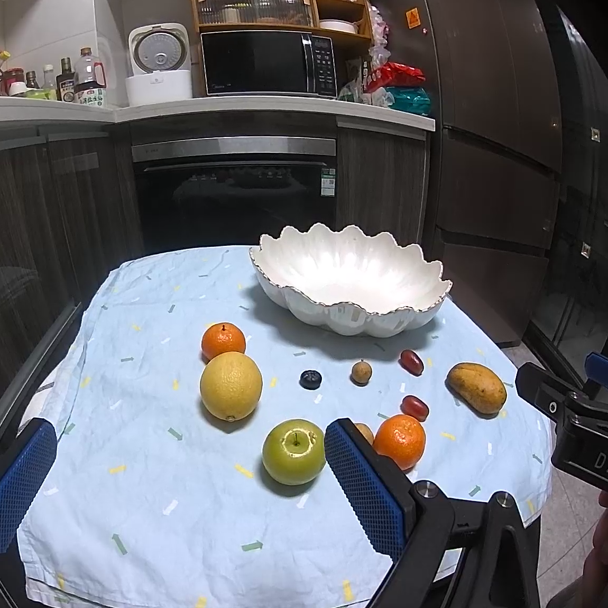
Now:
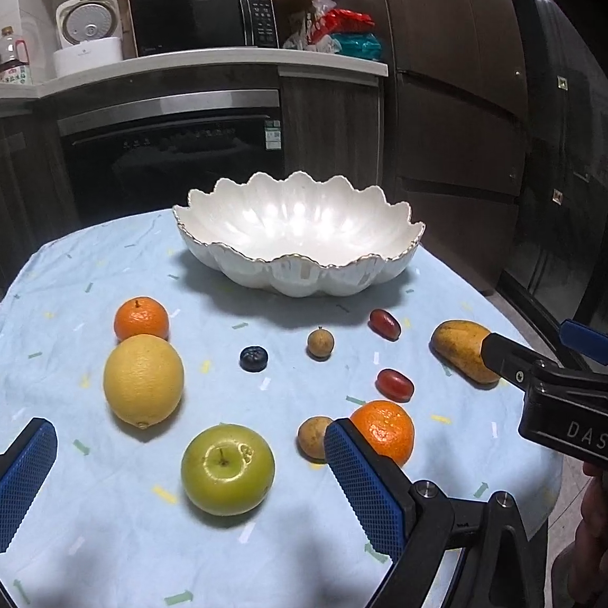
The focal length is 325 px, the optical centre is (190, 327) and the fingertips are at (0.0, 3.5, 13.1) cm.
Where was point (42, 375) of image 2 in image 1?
[135, 375]
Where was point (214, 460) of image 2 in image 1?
[290, 441]
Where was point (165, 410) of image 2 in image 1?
[247, 409]
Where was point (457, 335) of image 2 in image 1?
[467, 374]
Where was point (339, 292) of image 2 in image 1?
[378, 334]
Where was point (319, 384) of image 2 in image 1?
[358, 401]
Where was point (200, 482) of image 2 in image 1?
[278, 456]
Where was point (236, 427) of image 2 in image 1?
[305, 421]
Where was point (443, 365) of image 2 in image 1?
[454, 397]
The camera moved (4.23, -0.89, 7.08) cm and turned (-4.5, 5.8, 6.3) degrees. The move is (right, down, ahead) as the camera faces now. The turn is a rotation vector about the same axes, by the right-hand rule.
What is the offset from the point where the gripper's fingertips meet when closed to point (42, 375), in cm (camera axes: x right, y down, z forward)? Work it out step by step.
Same point in image 1: (135, 375)
Lens distortion: too large to triangulate
Estimated depth ≈ 25.7 cm
Right of the camera ≈ -12.8 cm
Down from the camera ≈ 4.1 cm
From the fingertips = (right, down, depth) − fingertips = (-12.8, 4.1, 25.7) − (0.0, 3.5, 13.1) = (-12.8, 0.6, 12.6) cm
Is that point where the fingertips would close? no
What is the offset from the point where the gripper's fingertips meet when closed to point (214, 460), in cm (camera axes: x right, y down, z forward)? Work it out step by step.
Same point in image 1: (290, 441)
Lens distortion: small
With the camera's turn undone = (290, 441) rotated by (4.5, -5.8, -6.3) degrees = (263, 401)
Disparity in y = 401 − 460 = -59 px
Pixels from centre = 401 − 327 = 74 px
Depth = (focal length × move down − pixels from centre × move ahead) ÷ disparity = (325 × (-0.89) − 74 × 7.08) ÷ (-59) = (-289.25 − 523.92) ÷ (-59) = -813.17 ÷ (-59) = 13.8 cm
Right of the camera ≈ 1.1 cm
Down from the camera ≈ 6.0 cm
From the fingertips = (right, down, depth) − fingertips = (1.1, 6.0, 13.8) − (0.0, 3.5, 13.1) = (1.1, 2.5, 0.7) cm
Is that point where the fingertips would close? no
